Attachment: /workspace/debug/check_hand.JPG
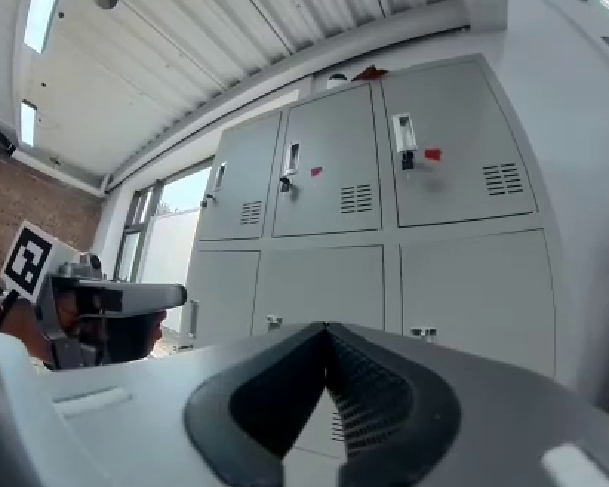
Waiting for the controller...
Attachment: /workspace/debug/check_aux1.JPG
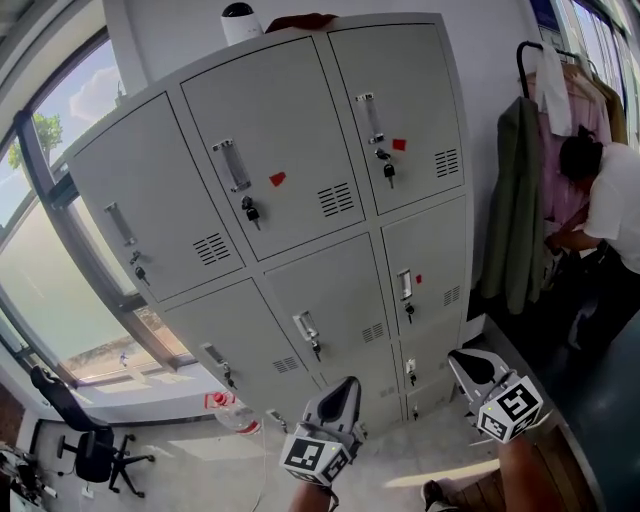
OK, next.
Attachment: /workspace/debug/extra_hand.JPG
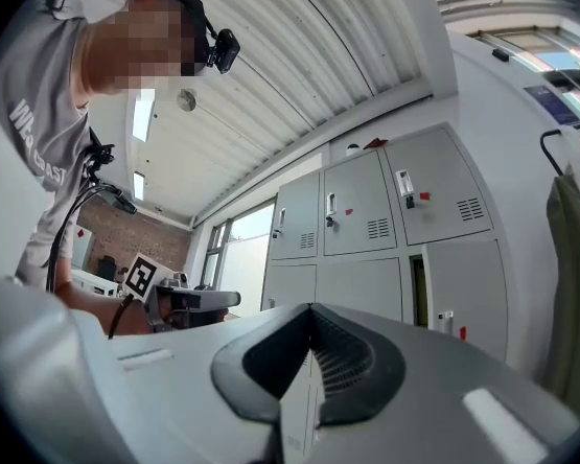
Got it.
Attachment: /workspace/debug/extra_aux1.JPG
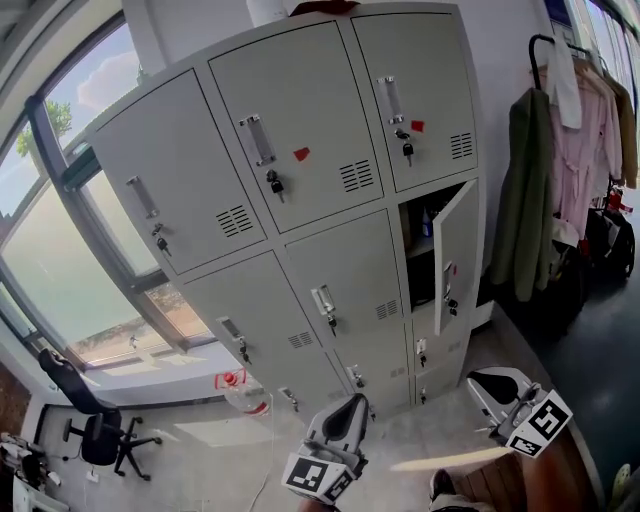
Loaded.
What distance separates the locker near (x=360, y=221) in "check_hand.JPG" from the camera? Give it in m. 0.43
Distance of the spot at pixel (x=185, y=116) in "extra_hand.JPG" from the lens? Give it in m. 1.50
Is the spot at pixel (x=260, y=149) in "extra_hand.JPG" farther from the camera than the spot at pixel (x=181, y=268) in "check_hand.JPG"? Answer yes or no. No
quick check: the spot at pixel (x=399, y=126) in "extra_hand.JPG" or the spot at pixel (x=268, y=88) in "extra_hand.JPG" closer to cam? spot at pixel (x=399, y=126) in "extra_hand.JPG"
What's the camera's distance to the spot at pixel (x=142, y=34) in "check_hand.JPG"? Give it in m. 1.10
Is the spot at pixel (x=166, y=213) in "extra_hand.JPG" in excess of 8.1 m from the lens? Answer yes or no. No
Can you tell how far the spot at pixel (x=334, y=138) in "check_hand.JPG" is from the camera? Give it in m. 0.51
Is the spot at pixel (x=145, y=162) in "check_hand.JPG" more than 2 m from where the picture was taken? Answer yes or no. Yes
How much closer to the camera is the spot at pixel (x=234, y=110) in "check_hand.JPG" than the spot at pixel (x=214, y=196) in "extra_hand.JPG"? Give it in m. 1.79
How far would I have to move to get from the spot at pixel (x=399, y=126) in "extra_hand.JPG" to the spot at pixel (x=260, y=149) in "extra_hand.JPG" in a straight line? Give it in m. 1.68
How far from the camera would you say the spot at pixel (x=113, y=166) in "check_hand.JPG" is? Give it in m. 3.52
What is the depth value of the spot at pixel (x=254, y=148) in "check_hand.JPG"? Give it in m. 0.66
